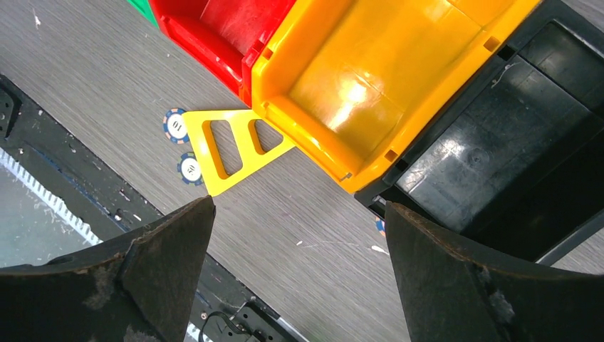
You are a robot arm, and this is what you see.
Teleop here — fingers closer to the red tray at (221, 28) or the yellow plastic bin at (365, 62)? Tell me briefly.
Should be the yellow plastic bin.
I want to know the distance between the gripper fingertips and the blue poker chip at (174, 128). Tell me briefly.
Around 25.9cm, I'd say.
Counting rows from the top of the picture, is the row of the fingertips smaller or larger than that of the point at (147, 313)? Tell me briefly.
The row number is smaller for the fingertips.
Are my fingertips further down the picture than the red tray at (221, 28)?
Yes.
